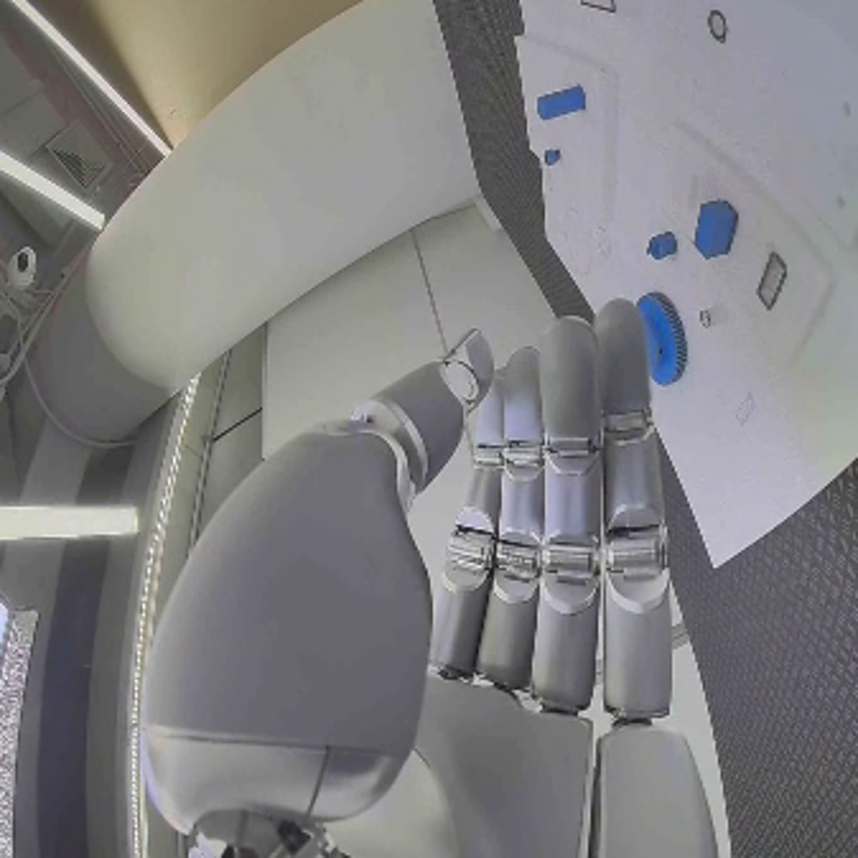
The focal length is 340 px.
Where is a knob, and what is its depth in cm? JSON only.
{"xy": [660, 339], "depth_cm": 20.5}
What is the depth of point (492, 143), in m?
0.455
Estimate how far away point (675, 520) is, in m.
0.281
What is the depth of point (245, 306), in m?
1.423
